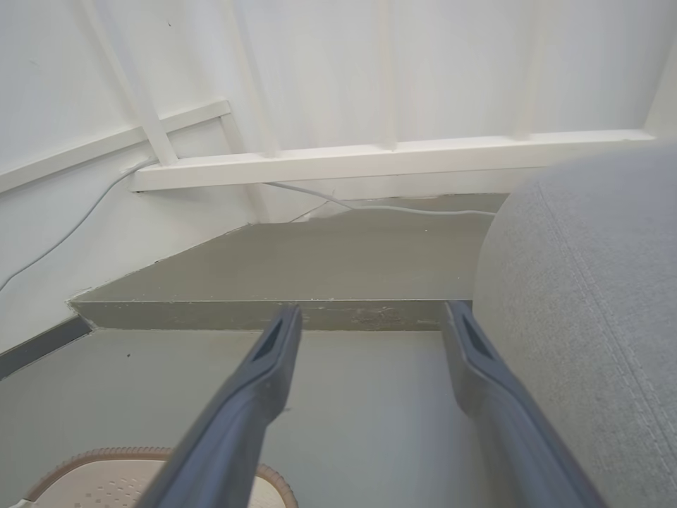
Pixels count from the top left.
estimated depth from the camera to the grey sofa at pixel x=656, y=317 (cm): 14
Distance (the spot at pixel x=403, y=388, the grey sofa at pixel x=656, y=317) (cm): 39
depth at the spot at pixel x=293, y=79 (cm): 70
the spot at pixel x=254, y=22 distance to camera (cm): 63
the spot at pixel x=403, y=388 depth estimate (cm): 49
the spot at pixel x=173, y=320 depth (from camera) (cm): 66
